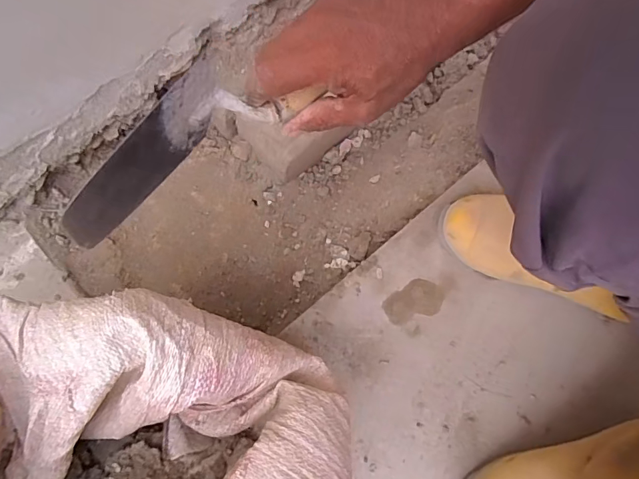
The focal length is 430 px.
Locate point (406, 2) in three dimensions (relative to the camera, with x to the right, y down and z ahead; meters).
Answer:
(0.060, -0.165, 0.301)

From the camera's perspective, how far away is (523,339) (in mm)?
523

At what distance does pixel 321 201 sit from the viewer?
61.2 cm

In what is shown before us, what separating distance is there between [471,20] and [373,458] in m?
0.445

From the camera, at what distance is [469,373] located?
51.3cm

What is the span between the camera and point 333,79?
29.6 cm

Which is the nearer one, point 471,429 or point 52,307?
point 52,307

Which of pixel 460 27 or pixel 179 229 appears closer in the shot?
pixel 460 27

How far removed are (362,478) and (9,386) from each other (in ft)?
1.181

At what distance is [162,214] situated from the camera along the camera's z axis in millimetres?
584

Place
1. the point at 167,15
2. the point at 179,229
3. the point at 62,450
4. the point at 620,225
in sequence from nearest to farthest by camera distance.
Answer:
1. the point at 620,225
2. the point at 62,450
3. the point at 167,15
4. the point at 179,229

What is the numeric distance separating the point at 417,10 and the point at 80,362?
32.5cm

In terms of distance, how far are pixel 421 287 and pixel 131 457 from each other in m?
0.352

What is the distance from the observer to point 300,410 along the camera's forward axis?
33.4cm

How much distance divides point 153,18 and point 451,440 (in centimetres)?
56.9

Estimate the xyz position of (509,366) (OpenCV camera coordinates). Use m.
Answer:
(0.226, 0.151, 0.516)

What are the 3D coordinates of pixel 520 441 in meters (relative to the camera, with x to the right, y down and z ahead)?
(0.230, 0.231, 0.496)

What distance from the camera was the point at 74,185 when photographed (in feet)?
1.878

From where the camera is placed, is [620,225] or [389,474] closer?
[620,225]

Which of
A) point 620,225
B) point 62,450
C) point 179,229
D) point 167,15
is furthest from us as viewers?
point 179,229

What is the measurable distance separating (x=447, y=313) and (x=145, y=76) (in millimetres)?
456

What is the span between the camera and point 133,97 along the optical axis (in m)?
0.519

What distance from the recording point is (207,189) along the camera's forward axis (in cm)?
59.3
